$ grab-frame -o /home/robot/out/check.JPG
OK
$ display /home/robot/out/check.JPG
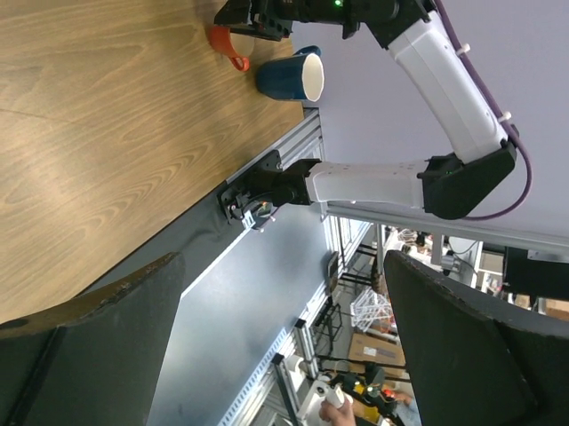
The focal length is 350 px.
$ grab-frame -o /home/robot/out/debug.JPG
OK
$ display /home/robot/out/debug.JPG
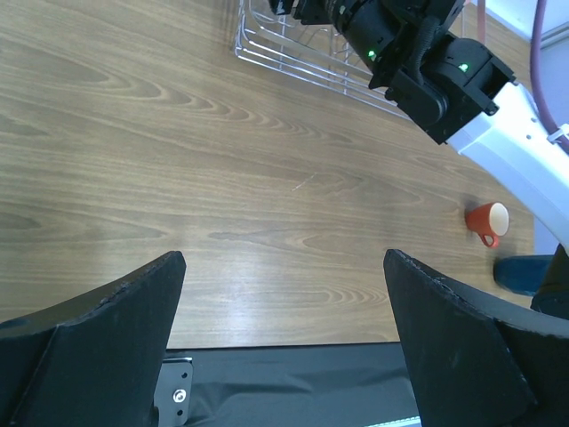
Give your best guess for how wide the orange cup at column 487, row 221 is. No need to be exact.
about 7 cm
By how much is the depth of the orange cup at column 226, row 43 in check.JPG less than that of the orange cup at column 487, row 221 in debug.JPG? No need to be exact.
9 cm
